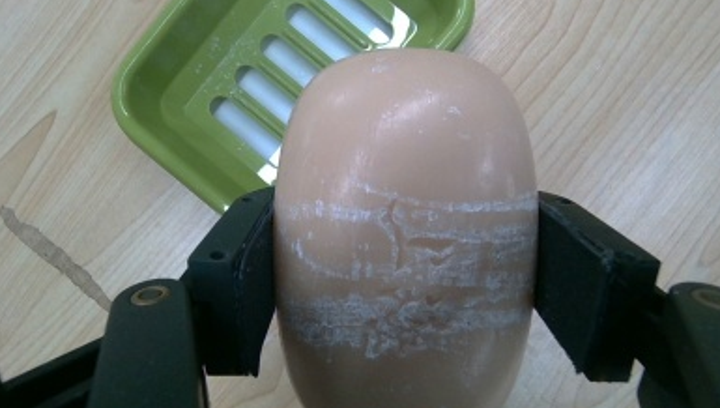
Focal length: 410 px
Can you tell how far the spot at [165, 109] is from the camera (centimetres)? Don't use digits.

Sixteen centimetres.

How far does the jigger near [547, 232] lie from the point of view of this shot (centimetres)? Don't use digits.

Not in this picture.

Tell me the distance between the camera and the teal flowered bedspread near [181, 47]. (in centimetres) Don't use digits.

Not found.

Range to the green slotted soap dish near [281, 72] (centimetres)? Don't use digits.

Seventeen centimetres.

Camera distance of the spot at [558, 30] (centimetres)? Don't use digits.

Nineteen centimetres.

